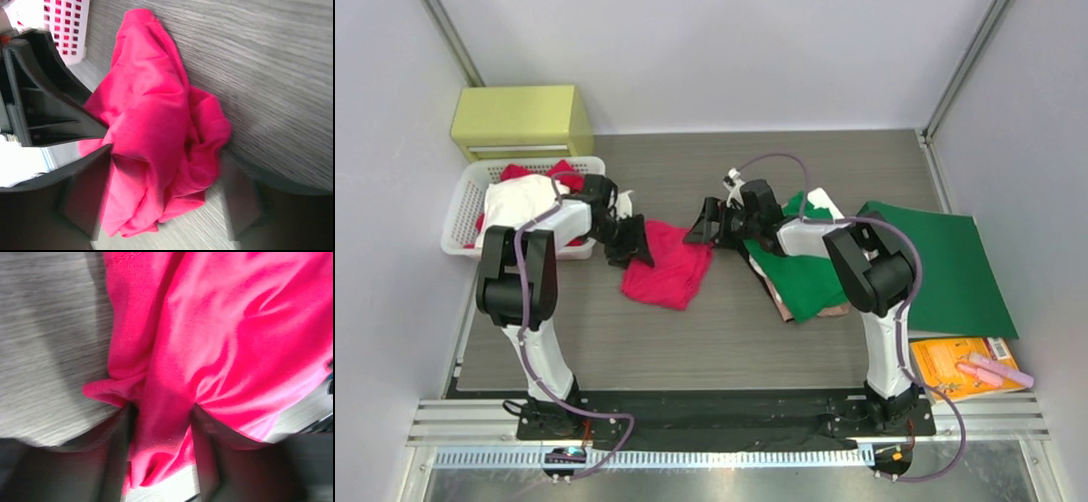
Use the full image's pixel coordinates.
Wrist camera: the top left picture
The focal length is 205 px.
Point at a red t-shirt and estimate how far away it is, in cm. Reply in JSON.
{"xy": [156, 130], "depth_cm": 13.0}
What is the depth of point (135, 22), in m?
0.19
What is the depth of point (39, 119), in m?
0.20
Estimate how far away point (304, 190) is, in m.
0.07
